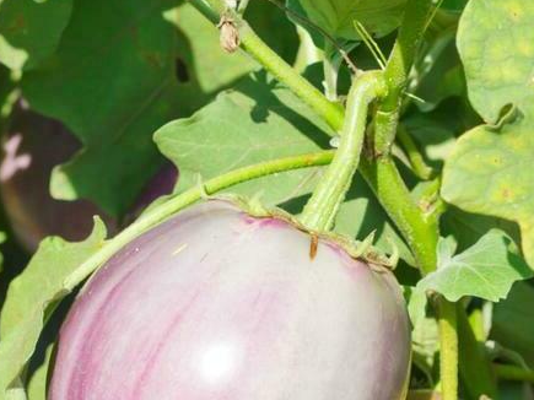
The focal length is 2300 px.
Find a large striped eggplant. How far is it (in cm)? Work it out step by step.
Location: (233, 318)
Opposite edges: (64, 323), (405, 315)
Size in the image = √((405 − 64)² + (323 − 315)²) = 341 px
Actual size ≈ 9.5 cm
Depth = focal length × actual size ÷ size in the image = 2300 × 9.5 ÷ 341 = 64.1 cm
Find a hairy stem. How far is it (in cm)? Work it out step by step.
Location: (189, 200)
Opposite edges: (66, 281), (332, 151)
Size in the image = √((332 − 66)² + (281 − 151)²) = 296 px
Actual size ≈ 8.9 cm
Depth = focal length × actual size ÷ size in the image = 2300 × 8.9 ÷ 296 = 69.2 cm
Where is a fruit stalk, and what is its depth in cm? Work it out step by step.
Location: (343, 156)
Opposite edges: (316, 231), (375, 71)
Size in the image = √((375 − 316)² + (231 − 71)²) = 171 px
Actual size ≈ 4.9 cm
Depth = focal length × actual size ÷ size in the image = 2300 × 4.9 ÷ 171 = 65.9 cm
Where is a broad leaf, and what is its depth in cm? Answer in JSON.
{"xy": [130, 75], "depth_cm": 90.9}
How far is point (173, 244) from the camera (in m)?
0.658
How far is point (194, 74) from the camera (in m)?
0.912
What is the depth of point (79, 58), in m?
0.909
